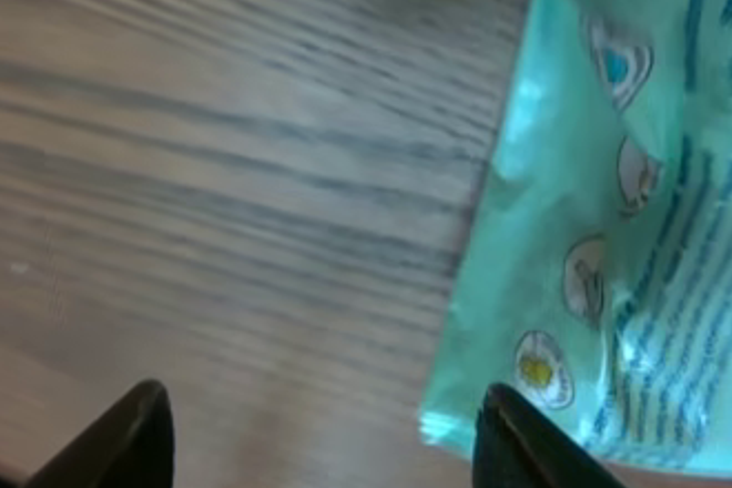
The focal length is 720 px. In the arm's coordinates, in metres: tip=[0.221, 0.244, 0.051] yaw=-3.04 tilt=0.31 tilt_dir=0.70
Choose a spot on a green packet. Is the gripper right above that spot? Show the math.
Green packet: at (730, 276)
Spot straight below the gripper: (395, 185)
Gap right in the picture: about 0.049 m
Gap up in the picture: about 0.018 m, after correcting for the viewing angle (in raw pixels, the point is below the landing spot)
Picture right, in the arm's axes = (cos(yaw), sin(yaw)) = (cos(-3.04), sin(-3.04)) = (-0.995, -0.101)
Picture up, in the arm's axes = (-sin(yaw), cos(yaw)) = (0.101, -0.995)
Move = gap right * picture right + gap up * picture up = 0.049 * (-0.995, -0.101) + 0.018 * (0.101, -0.995) = (-0.047, -0.023) m
New position = tip + move = (0.221, 0.244) + (-0.047, -0.023) = (0.174, 0.221) m
Length of the move = sqrt((-0.047)^2 + (-0.023)^2) = 0.052 m
Lined up (within 0.02 m)? 0.052 >= 0.02, so no
